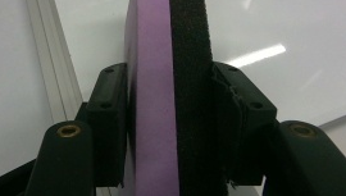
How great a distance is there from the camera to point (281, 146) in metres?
0.070

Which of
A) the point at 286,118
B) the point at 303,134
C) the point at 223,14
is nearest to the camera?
the point at 303,134

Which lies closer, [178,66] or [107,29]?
[178,66]

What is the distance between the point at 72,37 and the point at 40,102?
43 millimetres

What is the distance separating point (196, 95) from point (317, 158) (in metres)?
0.037

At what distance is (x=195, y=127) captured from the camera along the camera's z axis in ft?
0.282

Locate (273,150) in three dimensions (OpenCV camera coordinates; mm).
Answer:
(24, 13, 72)

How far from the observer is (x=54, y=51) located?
15.3 cm

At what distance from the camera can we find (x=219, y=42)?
0.165 m

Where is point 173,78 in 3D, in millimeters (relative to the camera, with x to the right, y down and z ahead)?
(0, -6, 90)

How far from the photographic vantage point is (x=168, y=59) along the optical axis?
0.091 metres

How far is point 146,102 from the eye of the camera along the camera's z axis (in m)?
0.085

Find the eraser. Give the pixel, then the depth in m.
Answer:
(166, 82), 0.088 m

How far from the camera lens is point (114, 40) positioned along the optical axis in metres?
0.162

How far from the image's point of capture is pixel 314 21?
17.4cm

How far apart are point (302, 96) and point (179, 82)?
0.306 feet

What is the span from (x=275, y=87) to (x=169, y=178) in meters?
0.101

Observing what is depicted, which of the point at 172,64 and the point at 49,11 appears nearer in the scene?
the point at 172,64
